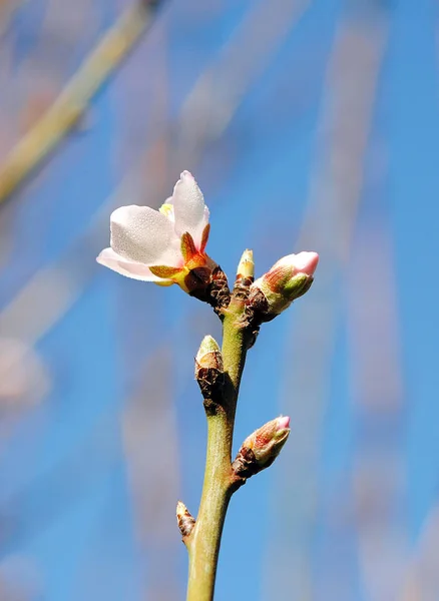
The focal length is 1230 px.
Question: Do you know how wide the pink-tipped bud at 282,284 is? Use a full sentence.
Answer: The pink-tipped bud at 282,284 has a width of 6 millimetres.

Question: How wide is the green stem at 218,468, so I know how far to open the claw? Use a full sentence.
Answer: To fit around the green stem at 218,468, the fingers should spread 4 millimetres.

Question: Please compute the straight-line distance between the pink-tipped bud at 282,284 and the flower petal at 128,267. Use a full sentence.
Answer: The segment joining the pink-tipped bud at 282,284 and the flower petal at 128,267 has a length of 31 millimetres.

